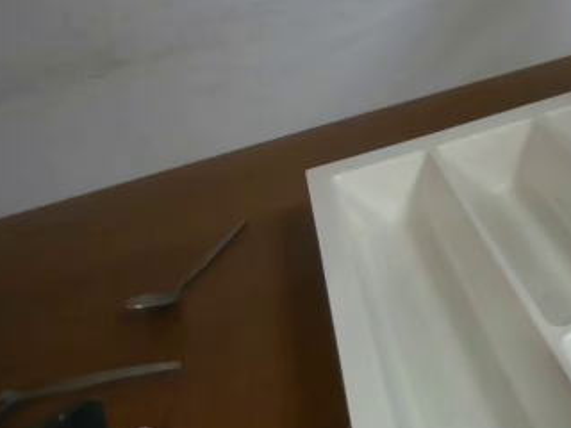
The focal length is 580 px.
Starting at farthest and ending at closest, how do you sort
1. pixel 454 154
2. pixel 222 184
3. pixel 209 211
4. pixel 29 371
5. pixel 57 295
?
pixel 222 184 → pixel 209 211 → pixel 57 295 → pixel 29 371 → pixel 454 154

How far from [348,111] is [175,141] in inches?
7.11

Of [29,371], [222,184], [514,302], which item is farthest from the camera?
[222,184]

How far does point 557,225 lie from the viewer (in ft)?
1.183

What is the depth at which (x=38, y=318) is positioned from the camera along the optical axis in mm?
479

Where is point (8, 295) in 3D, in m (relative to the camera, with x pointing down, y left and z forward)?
(0.067, 0.225, 0.524)

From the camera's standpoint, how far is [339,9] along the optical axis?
55.6 cm

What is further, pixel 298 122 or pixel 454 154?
pixel 298 122

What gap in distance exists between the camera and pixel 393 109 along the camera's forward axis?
1.965 feet

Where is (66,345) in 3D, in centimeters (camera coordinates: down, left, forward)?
(9.2, 15.0, 43.7)

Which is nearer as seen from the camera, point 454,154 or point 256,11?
point 454,154

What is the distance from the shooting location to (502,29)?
566 mm

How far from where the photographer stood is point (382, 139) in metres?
0.551

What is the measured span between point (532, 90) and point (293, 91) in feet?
0.787

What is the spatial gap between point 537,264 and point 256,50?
353 millimetres

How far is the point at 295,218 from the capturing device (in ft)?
1.582

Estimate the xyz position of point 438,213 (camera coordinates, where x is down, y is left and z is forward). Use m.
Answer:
(-0.001, -0.104, 0.385)

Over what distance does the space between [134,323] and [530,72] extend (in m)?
0.452

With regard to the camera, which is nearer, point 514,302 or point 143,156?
point 514,302

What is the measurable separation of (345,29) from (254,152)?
0.155m

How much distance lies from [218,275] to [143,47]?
252 millimetres

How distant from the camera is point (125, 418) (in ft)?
1.168

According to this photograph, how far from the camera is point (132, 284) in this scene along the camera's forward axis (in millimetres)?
477
